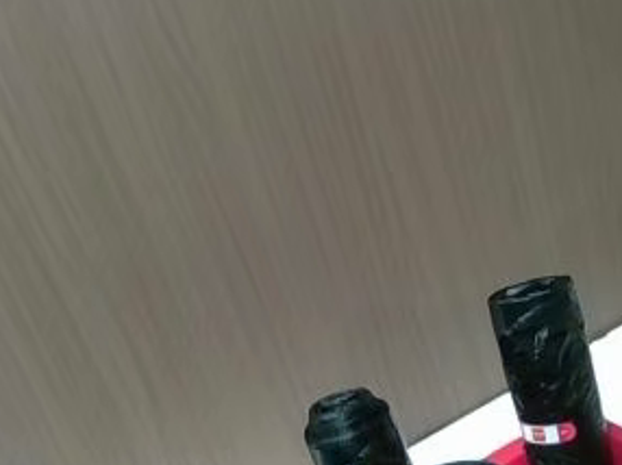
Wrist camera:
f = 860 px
camera to point (131, 437) distance pls
In m, please. Round it.
0.56m.
Measure the straight-line distance from point (98, 379) to point (131, 437). In m, please. Round it.
0.05m.
Which lies at the greater depth: point (449, 422) or point (98, 379)?
Point (449, 422).
Between point (566, 35) and point (153, 329), which is further from where the shot was taken?
Point (566, 35).
